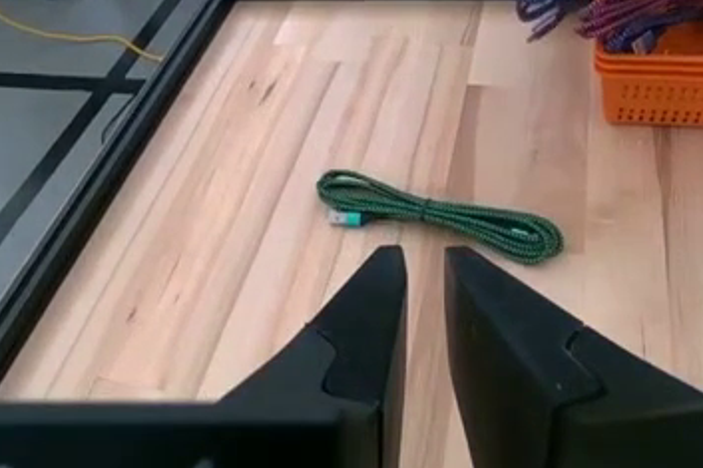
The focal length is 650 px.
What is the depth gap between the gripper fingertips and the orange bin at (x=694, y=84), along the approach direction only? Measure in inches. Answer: 12.0 inches.
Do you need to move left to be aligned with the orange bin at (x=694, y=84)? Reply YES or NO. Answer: NO
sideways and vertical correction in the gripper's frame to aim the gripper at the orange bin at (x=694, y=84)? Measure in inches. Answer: Right 7.6 inches, then down 1.3 inches.
